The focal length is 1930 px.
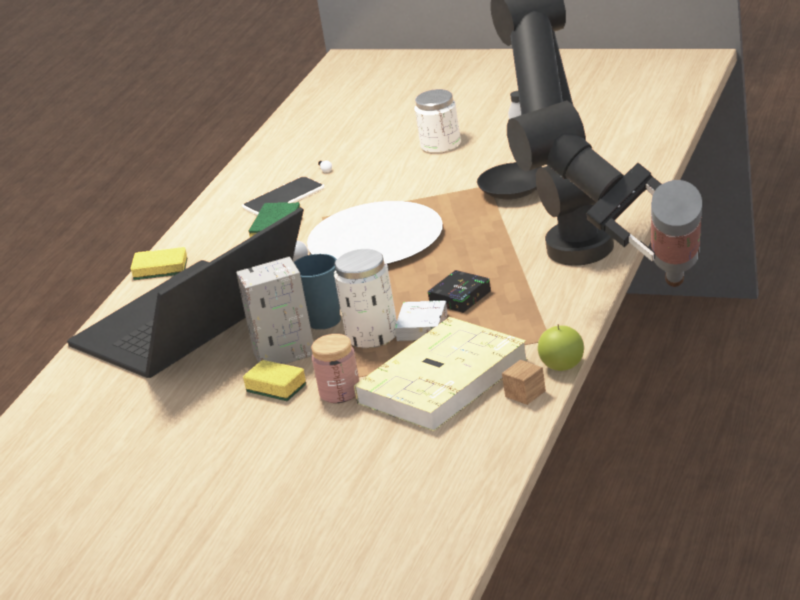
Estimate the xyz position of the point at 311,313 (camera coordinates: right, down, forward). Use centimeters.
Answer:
(-15.1, 2.3, 329.2)

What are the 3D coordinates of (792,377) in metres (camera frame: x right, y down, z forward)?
(0.831, 0.164, 4.083)

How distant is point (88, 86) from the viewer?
20.092ft

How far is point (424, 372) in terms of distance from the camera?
10.060 ft

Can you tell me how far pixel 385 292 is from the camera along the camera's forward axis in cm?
318.8

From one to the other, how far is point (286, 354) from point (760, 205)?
6.300ft

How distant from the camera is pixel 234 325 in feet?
11.041

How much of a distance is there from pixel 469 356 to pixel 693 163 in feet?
4.424

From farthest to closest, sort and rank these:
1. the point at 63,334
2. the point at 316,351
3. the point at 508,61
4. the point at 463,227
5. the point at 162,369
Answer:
the point at 63,334
the point at 508,61
the point at 463,227
the point at 162,369
the point at 316,351

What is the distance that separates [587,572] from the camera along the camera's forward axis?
3612 millimetres

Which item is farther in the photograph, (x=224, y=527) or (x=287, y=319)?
(x=287, y=319)

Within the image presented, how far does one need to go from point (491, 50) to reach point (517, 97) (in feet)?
1.897

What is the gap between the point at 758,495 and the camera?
3.742 meters

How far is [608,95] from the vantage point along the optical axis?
13.048 feet

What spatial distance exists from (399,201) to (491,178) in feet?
0.594

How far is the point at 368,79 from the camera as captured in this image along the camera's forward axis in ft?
13.906

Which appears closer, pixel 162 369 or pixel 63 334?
pixel 162 369

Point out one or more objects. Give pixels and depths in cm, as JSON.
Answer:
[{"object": "jar", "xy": [335, 368], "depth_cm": 305.4}]
